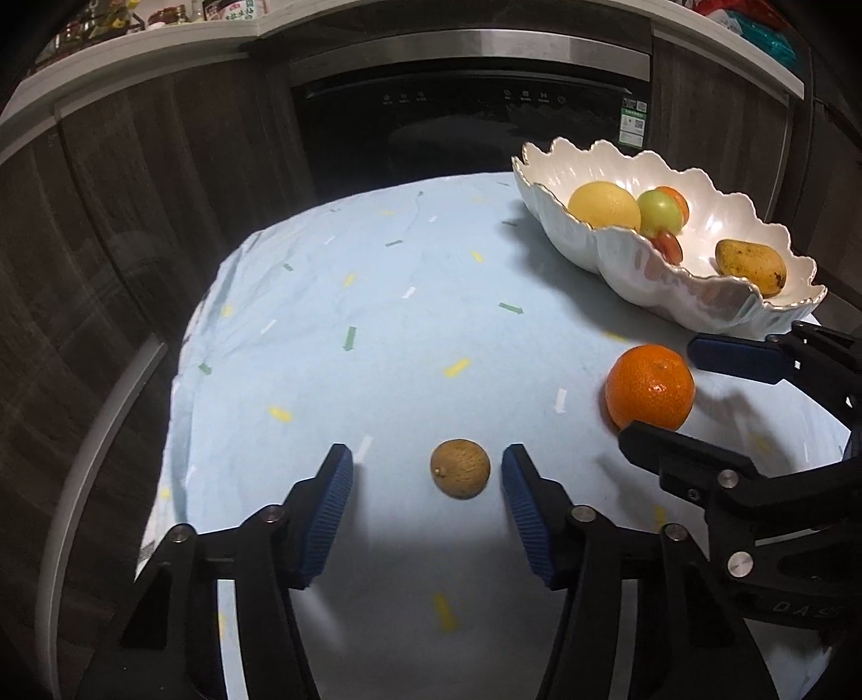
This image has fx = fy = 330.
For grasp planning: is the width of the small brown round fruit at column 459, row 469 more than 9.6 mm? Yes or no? yes
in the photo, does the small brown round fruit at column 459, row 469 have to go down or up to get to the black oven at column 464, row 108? up
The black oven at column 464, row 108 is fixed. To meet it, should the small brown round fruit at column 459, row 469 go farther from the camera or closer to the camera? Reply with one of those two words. farther
